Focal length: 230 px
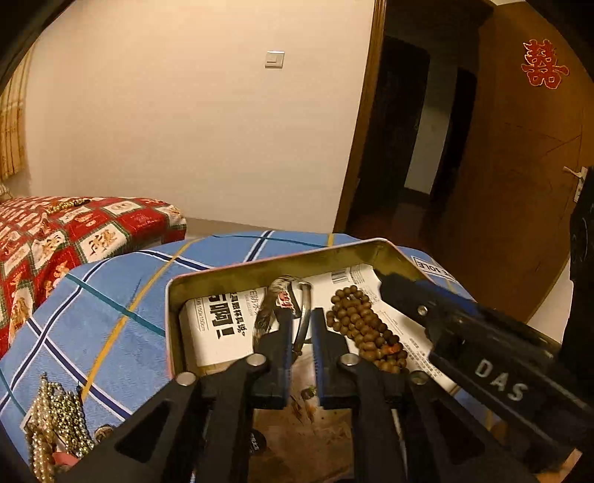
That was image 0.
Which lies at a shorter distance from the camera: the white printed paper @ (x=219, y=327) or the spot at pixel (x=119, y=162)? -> The white printed paper @ (x=219, y=327)
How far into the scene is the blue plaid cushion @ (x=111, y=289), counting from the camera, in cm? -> 15.8 centimetres
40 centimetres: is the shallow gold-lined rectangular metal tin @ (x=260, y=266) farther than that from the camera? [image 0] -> No
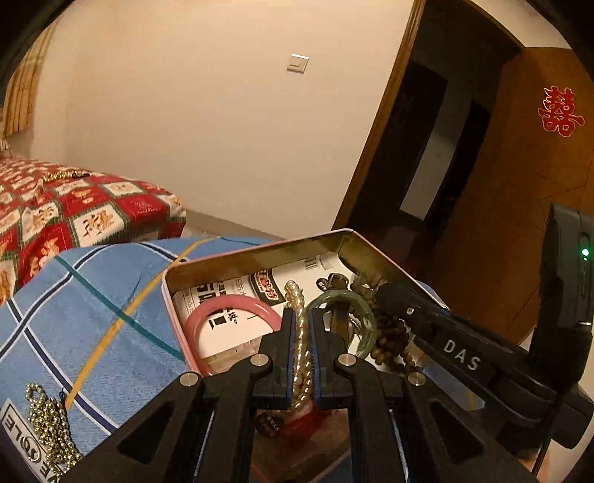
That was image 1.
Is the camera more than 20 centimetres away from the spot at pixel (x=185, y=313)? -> No
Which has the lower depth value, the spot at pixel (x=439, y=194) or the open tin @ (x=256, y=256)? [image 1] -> The open tin @ (x=256, y=256)
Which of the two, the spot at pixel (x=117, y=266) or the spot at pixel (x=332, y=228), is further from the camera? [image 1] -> The spot at pixel (x=332, y=228)
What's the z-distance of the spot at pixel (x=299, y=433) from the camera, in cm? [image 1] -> 10.9 centimetres
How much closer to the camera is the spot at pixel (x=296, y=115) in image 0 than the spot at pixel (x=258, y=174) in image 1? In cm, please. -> 16.9 centimetres
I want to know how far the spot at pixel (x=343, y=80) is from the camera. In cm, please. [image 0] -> 82.1 centimetres
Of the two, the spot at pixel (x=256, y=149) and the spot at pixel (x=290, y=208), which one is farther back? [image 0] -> The spot at pixel (x=290, y=208)
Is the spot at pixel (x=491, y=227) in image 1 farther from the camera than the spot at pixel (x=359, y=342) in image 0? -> Yes
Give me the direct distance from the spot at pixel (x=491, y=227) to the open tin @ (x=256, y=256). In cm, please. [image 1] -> 129.6 centimetres
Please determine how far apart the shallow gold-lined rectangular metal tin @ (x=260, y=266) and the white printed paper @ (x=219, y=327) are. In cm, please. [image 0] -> 5.8 centimetres
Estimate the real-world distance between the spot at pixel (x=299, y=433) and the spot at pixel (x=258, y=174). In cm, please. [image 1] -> 115.3 centimetres
